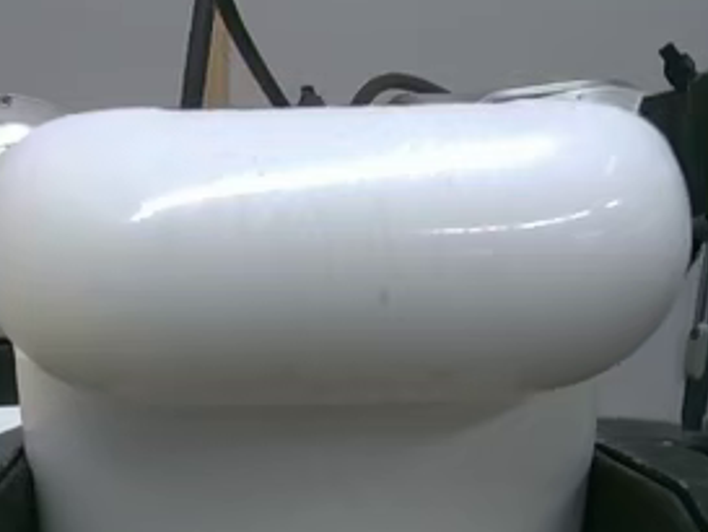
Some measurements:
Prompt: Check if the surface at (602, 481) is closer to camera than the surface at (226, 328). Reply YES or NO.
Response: NO.

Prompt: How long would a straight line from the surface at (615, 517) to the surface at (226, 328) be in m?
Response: ~0.040 m.

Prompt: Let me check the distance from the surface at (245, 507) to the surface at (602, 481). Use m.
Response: ~0.032 m.

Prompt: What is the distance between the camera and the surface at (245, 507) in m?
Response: ~0.085 m.

